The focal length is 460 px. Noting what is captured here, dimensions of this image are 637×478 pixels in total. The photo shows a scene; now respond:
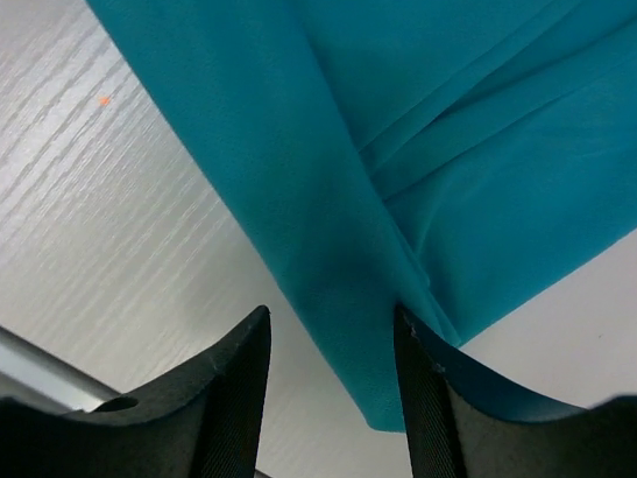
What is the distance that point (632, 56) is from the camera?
0.573 feet

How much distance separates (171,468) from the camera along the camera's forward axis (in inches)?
2.42

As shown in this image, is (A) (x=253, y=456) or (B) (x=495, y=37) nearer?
(A) (x=253, y=456)

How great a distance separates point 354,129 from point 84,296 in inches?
4.36

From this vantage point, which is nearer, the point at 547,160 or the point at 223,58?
the point at 223,58

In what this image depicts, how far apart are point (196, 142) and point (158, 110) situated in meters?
0.015

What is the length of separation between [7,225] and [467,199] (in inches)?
6.40

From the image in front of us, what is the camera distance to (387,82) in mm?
160

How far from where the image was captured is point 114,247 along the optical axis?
158 mm

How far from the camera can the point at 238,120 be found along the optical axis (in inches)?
5.74

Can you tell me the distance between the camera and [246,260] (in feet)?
0.551

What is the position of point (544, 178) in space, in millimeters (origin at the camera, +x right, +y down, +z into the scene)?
(92, -25, 183)

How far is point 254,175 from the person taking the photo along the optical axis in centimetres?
15.2

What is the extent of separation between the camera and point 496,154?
0.175m

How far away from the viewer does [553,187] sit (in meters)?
0.184

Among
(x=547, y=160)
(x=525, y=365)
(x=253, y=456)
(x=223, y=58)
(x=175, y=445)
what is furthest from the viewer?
(x=525, y=365)

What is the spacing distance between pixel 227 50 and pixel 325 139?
1.58 inches

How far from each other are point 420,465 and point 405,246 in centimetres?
8.6

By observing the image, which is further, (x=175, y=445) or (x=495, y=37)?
(x=495, y=37)

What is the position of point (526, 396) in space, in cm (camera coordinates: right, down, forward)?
(3.6, 2.8, 7.7)

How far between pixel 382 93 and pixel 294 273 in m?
0.071

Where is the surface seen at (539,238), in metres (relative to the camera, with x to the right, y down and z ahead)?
(0.094, 0.000, 0.188)

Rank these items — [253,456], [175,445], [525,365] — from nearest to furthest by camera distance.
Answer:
[175,445]
[253,456]
[525,365]
